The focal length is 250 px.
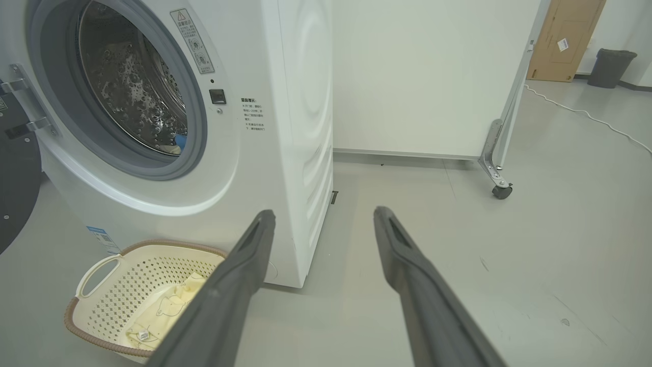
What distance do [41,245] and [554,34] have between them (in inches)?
141.58

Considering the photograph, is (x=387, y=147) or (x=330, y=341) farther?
(x=387, y=147)

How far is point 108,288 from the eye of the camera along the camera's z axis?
0.527 m

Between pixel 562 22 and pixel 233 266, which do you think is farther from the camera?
pixel 562 22

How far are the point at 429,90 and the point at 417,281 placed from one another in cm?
95.9

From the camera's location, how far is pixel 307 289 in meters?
0.629

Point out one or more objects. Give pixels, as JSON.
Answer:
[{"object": "white cable", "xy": [586, 114]}, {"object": "grey bin", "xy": [610, 66]}]

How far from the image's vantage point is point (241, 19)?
0.292m

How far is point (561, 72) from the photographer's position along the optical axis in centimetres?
229.7

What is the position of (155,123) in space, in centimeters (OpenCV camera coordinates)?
(-39.6, -14.2, 58.4)

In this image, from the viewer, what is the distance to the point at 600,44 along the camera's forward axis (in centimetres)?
221.8

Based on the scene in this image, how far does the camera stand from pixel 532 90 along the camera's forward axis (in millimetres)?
2034

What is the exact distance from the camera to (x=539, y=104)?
1747 millimetres

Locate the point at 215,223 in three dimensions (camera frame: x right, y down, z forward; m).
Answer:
(-0.225, 0.080, 0.517)

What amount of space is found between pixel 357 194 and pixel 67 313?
799 mm

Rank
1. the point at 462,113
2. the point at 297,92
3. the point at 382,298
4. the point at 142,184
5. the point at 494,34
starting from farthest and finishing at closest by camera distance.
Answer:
the point at 462,113, the point at 494,34, the point at 382,298, the point at 142,184, the point at 297,92

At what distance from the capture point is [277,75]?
1.100ft

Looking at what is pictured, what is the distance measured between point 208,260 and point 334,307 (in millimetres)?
309
